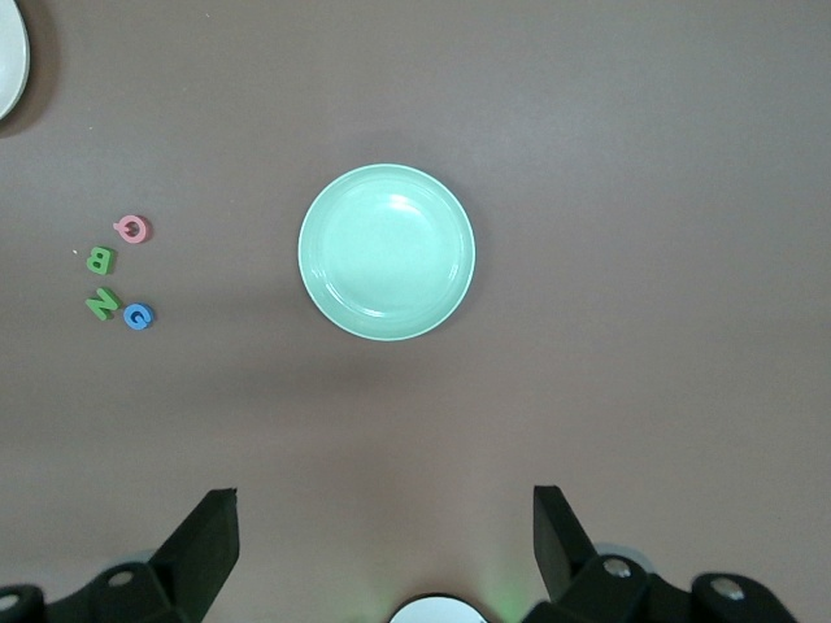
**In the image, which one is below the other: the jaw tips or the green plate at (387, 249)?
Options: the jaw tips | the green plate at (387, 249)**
the jaw tips

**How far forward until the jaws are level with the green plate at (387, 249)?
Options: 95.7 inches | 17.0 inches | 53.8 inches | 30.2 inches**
17.0 inches

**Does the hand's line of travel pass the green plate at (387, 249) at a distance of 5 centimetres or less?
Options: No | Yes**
No

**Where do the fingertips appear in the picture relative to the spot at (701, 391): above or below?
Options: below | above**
below

